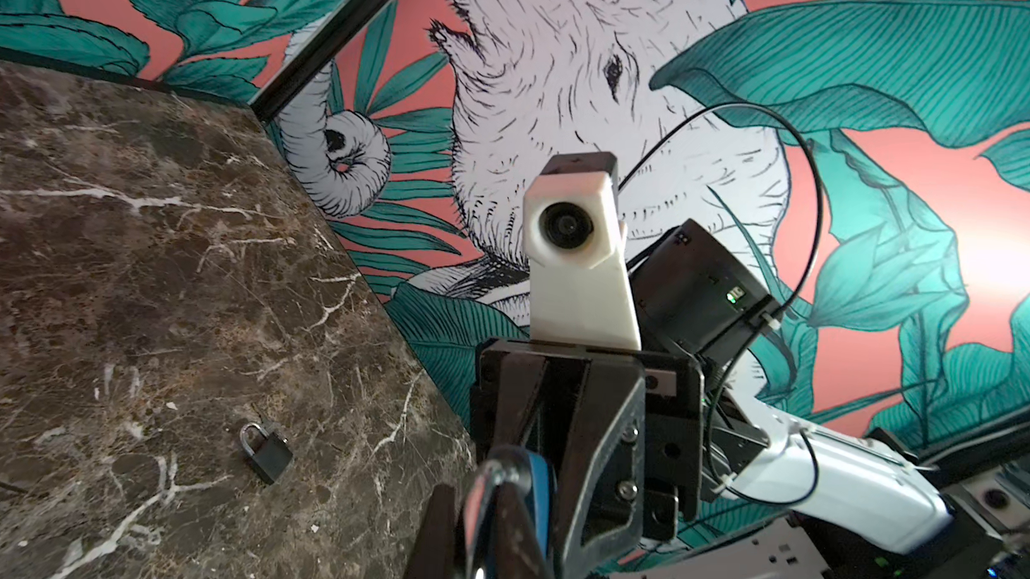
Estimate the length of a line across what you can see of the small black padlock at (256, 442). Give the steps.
Real size ≈ 5.1 cm
Edges: (242, 427), (284, 470)
Apparent size = √((284 − 242)² + (470 − 427)²) = 60 px
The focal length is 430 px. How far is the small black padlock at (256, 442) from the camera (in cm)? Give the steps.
Distance from the camera = focal length × real size / apparent size = 430 × 5.1 / 60 = 36.5 cm
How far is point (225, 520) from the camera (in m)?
0.322
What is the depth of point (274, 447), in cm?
37.8
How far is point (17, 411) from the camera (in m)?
0.260
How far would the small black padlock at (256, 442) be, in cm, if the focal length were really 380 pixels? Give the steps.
Distance from the camera = focal length × real size / apparent size = 380 × 5.1 / 60 = 32.3 cm
